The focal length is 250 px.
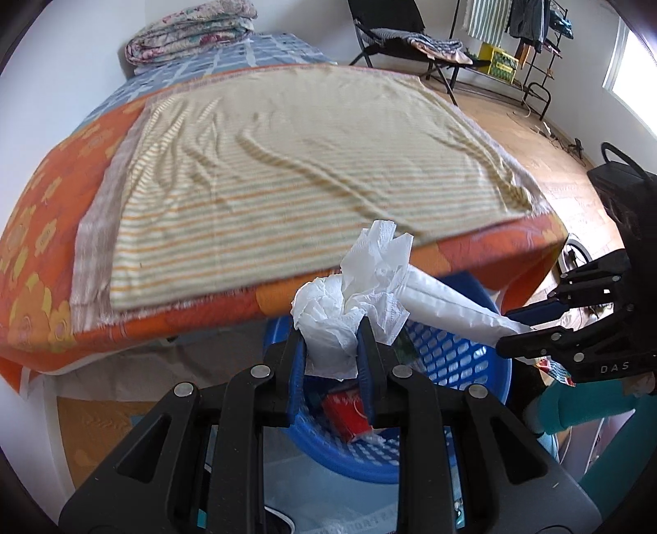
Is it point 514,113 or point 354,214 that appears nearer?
point 354,214

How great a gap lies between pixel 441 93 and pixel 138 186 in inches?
74.42

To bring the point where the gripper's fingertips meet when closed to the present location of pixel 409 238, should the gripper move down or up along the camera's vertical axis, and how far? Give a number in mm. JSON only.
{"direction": "up", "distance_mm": 46}

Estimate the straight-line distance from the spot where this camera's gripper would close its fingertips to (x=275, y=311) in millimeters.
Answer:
58

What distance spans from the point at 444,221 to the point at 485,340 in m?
0.124

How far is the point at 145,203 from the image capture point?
0.202 metres

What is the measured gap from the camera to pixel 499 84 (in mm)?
1657

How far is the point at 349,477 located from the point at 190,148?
374 mm

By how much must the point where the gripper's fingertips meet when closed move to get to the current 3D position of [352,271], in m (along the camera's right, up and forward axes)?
(0.013, 0.029, 0.003)

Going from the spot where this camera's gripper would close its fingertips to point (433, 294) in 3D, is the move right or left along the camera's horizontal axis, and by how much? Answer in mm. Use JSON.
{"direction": "right", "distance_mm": 68}

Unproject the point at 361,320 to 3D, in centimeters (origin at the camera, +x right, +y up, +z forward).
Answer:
(1.5, -2.8, 11.2)

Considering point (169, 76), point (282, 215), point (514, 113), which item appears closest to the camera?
point (282, 215)

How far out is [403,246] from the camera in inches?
5.36

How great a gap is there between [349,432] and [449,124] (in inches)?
19.77

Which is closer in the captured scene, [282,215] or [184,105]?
[282,215]

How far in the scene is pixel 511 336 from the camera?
142 millimetres

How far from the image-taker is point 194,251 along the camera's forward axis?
7.31 inches

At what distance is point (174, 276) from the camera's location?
17.2 cm

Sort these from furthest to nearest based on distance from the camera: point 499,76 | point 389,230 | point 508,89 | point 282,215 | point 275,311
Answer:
point 508,89
point 499,76
point 282,215
point 275,311
point 389,230

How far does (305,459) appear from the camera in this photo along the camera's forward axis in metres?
0.340

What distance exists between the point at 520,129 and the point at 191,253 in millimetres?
2144

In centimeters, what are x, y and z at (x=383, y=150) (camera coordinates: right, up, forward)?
(6.4, 12.9, 27.6)

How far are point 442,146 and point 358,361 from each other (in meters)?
0.322

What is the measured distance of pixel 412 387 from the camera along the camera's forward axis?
2.71 inches

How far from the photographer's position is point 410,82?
478mm

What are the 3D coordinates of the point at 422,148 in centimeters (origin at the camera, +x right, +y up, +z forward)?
(12.2, 14.5, 29.3)

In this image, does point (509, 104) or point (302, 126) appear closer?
point (302, 126)
